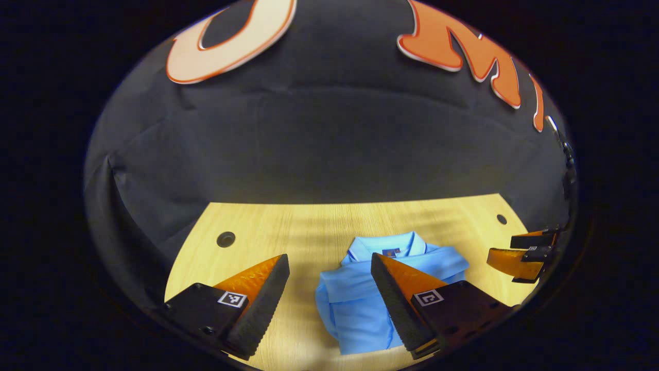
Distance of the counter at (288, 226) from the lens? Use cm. 39.9
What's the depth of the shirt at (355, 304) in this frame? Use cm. 21.9
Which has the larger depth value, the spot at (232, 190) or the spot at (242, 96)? spot at (232, 190)
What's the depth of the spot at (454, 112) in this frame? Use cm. 22.0
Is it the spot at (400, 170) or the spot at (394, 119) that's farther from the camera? spot at (400, 170)
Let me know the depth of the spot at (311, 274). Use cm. 28.4
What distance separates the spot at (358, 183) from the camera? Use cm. 39.9
